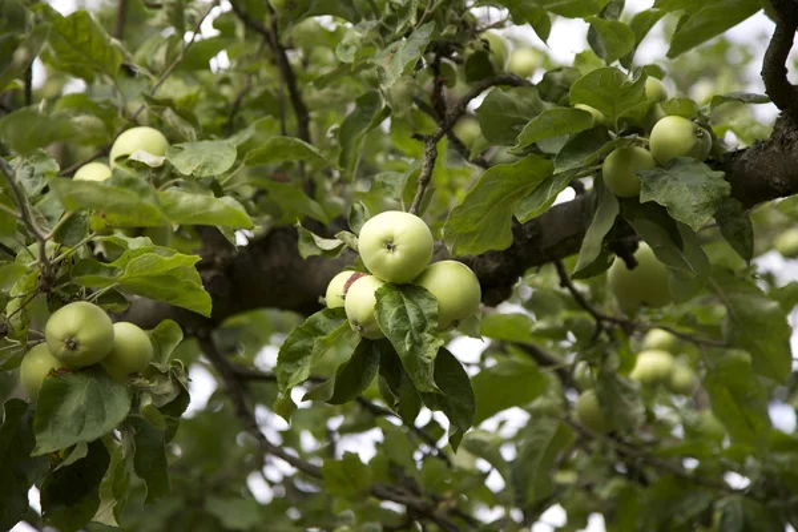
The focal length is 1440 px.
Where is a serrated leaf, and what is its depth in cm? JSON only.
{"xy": [492, 206], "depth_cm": 107.5}
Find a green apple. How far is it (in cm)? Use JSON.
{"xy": [395, 246], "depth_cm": 98.3}
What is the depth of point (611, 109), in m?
1.06
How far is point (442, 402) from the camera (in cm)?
102.6
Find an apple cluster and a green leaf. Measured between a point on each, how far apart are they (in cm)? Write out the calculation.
Apple cluster: at (402, 266), depth ≈ 98.6 cm
Green leaf: at (113, 200), depth ≈ 90.8 cm
Offset across the image ≈ 18.8 cm
Depth offset = 98.6 - 90.8 = 7.8 cm
Straight-line distance = √(offset across the image² + depth offset²) = √(18.8² + 7.8²) = 20.4 cm
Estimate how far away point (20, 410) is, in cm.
104.9
